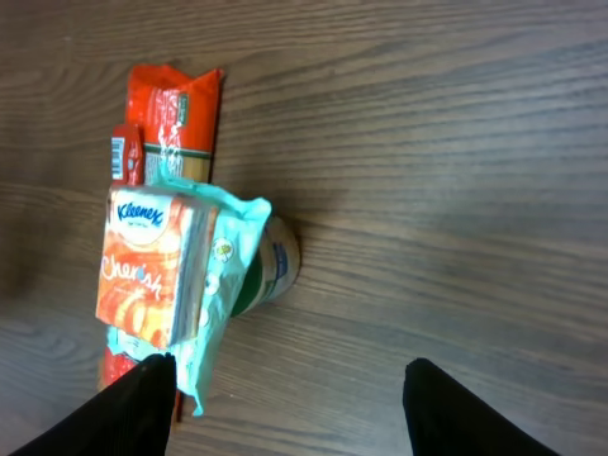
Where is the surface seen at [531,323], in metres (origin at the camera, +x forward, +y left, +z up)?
(0.250, -0.137, -0.058)

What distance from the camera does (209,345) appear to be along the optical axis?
0.225 meters

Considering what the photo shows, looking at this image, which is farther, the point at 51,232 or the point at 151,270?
the point at 51,232

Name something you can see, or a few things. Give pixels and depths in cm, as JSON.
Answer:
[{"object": "red packet", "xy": [175, 120], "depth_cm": 30.6}, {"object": "tissue pack", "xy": [155, 265], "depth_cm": 19.8}]

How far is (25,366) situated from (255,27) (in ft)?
1.506

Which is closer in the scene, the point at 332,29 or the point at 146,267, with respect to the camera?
the point at 146,267

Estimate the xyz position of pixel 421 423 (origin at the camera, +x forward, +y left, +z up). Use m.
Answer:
(0.084, -0.024, -0.040)

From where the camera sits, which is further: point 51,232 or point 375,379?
point 51,232

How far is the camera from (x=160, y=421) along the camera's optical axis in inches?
3.42

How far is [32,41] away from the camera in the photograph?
1.379 feet

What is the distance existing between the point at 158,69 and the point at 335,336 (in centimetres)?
26.0

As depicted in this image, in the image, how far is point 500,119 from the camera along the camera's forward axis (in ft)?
0.814

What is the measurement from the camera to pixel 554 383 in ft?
0.812

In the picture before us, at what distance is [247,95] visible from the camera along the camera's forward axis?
31.8 cm

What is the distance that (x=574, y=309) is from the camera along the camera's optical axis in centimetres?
24.0

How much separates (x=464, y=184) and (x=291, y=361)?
0.182 metres

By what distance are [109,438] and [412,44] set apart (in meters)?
0.272

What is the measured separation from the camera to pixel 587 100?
9.06 inches
